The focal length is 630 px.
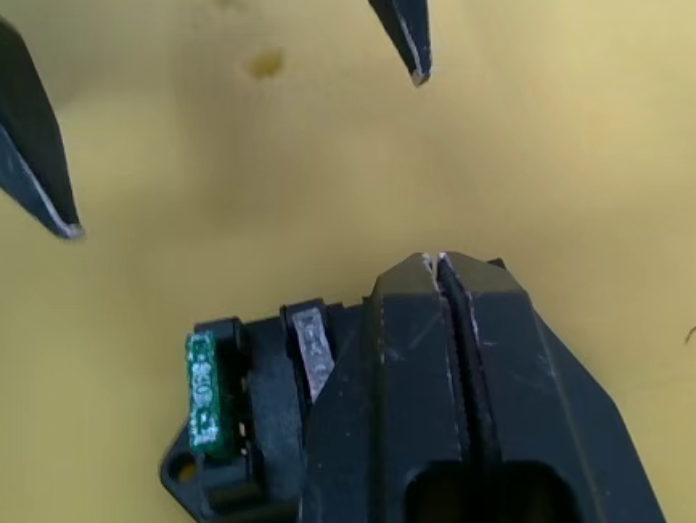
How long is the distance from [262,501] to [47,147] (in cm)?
7.6

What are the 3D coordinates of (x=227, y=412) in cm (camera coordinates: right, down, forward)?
(-2.0, 2.5, 10.7)

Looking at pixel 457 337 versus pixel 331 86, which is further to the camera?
pixel 331 86

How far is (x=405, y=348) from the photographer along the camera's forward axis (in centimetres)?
7.0

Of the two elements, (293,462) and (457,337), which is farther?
(293,462)

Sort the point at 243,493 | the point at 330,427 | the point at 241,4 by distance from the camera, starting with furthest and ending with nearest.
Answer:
the point at 241,4
the point at 243,493
the point at 330,427

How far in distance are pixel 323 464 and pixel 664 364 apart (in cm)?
8.7

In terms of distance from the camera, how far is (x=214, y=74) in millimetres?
180

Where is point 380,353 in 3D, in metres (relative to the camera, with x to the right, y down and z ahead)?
(0.004, 0.010, 0.070)

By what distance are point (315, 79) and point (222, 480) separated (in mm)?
112

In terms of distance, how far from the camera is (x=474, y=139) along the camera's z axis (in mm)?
156

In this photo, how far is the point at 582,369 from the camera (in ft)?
0.230

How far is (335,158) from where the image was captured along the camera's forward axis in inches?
6.26

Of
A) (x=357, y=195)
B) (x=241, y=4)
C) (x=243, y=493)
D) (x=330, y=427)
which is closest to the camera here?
(x=330, y=427)

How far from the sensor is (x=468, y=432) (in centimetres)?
6.4

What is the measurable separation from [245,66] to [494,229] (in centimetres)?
8.8

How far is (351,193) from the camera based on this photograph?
0.501ft

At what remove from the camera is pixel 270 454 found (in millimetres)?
107

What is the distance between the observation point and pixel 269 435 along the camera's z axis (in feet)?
0.355

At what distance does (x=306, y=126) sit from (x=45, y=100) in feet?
0.204

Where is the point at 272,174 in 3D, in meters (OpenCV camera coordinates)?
(-0.019, -0.022, 0.159)

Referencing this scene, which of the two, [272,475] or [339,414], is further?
[272,475]

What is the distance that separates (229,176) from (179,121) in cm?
2.6
